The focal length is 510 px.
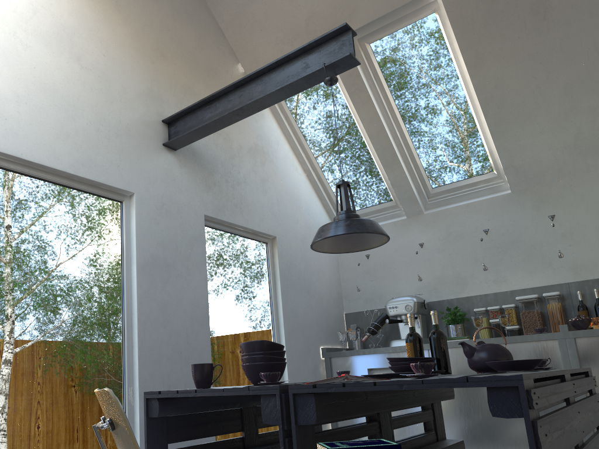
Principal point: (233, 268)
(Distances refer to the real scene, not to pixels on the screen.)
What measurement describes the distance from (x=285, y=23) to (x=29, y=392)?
12.0 feet

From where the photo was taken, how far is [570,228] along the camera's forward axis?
4.29 meters

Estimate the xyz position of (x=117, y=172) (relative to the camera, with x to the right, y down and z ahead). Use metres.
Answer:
(-0.79, -0.65, 3.46)

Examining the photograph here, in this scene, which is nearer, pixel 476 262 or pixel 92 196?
pixel 92 196

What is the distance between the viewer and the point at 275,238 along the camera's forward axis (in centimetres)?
481

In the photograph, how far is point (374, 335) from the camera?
4.93 meters

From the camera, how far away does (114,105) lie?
140 inches

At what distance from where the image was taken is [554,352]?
12.4 feet

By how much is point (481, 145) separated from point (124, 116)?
319 centimetres

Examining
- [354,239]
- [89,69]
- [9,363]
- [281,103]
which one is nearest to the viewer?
[9,363]

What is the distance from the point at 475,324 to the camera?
4.19m

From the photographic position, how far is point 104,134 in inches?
135

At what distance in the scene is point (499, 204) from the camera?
467cm

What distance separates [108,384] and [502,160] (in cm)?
379

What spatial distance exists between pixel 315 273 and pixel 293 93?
7.68 ft

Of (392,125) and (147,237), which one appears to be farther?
(392,125)

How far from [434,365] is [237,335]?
1.99m

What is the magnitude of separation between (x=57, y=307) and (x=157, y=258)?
0.81m

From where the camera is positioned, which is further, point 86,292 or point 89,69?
point 89,69

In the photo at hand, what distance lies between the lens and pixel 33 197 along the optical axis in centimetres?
305

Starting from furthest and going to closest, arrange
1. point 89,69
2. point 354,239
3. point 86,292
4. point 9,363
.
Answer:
point 89,69 → point 86,292 → point 354,239 → point 9,363

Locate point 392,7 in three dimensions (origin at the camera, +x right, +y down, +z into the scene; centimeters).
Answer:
(126, -208, 407)

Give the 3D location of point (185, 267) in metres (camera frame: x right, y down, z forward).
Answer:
(-0.38, 0.00, 3.79)
